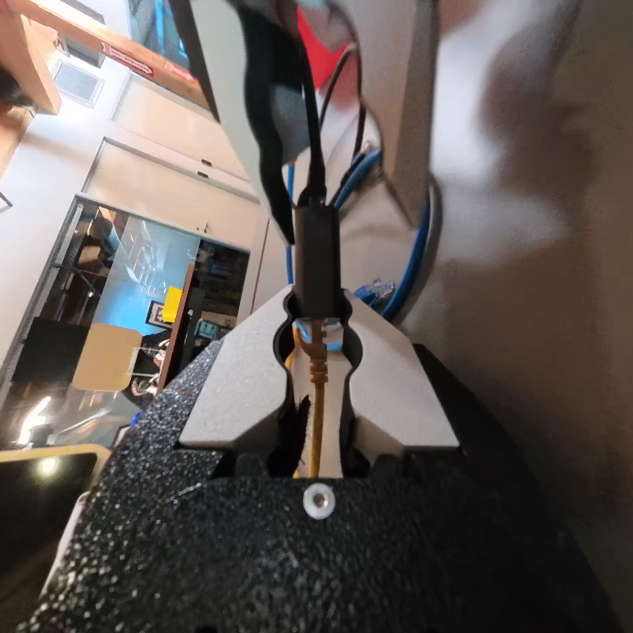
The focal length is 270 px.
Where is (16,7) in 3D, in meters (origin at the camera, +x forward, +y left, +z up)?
(2.390, 2.696, 2.785)

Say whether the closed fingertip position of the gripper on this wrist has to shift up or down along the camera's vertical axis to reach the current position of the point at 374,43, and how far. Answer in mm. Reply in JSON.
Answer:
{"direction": "up", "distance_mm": 67}

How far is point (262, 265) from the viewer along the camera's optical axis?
535 mm

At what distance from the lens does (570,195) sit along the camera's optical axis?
9.0cm

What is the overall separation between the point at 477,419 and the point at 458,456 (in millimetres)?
13

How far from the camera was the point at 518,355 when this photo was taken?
9.4 centimetres

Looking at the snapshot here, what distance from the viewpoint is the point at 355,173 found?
22.5cm

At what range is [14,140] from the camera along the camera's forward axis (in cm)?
308.8

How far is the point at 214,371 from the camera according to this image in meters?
0.081

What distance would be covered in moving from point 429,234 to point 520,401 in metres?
0.092

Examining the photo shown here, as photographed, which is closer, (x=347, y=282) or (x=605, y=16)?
(x=605, y=16)

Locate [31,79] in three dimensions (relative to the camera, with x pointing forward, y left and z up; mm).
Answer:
(2995, 3218, 2668)

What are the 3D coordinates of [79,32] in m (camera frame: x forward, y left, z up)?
(2.518, 2.249, 2.693)

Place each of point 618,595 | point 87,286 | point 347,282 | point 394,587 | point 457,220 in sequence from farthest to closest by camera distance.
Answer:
point 87,286 > point 347,282 > point 457,220 > point 618,595 > point 394,587

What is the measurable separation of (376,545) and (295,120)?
0.174 meters

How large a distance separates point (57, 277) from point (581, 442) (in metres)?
4.473

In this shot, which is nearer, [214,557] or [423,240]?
[214,557]

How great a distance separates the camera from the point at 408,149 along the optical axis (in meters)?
0.093

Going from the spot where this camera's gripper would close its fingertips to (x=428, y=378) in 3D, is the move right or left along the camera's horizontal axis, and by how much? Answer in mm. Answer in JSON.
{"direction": "right", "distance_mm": 33}

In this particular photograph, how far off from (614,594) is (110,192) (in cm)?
483.7

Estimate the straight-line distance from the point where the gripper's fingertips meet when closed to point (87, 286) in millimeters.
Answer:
4262

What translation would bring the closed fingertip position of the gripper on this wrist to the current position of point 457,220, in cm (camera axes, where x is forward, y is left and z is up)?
(-2.0, -6.9, 3.0)

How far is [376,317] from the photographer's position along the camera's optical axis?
4.15 inches

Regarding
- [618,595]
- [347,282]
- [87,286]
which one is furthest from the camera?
[87,286]

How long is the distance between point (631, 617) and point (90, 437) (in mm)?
4150

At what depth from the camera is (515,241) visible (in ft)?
0.339

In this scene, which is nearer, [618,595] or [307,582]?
[307,582]
